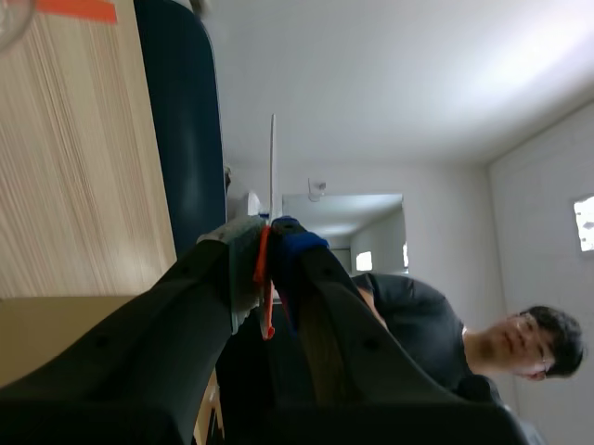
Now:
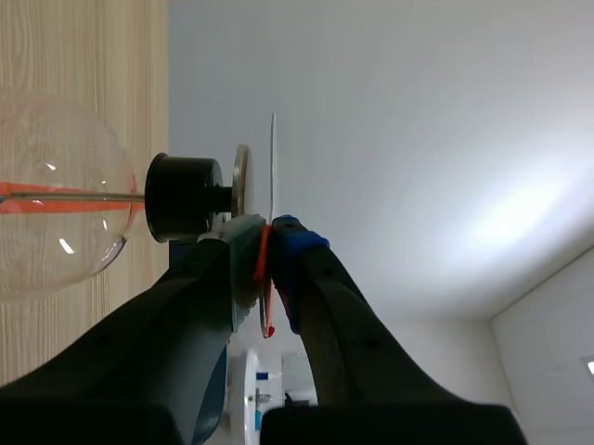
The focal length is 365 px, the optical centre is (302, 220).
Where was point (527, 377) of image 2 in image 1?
[513, 218]
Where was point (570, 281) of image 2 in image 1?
[580, 124]
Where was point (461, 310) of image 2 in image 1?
[461, 155]
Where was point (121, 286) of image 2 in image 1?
[90, 115]
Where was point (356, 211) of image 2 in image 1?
[362, 44]
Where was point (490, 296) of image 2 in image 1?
[493, 141]
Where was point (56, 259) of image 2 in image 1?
out of view
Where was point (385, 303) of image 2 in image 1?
[385, 148]
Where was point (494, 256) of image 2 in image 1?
[506, 97]
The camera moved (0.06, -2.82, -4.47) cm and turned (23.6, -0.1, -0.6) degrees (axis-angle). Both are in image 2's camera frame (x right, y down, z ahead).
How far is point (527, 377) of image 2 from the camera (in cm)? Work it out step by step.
Match in image 1: (513, 218)
Lens distortion: small
With the camera's turn undone = (513, 218) rotated by (-23.6, 0.1, 0.6) degrees = (532, 380)
Shift in x = 532 - 527 = 5 px, too small to triangulate
Depth ≈ 236.6 cm
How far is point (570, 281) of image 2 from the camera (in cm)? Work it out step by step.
Match in image 1: (580, 124)
Lens distortion: small
With the camera's turn undone = (580, 124) rotated by (-23.6, 0.1, 0.6) degrees = (576, 280)
Shift in x = 576 - 570 = 6 px, too small to triangulate
Depth ≈ 203.0 cm
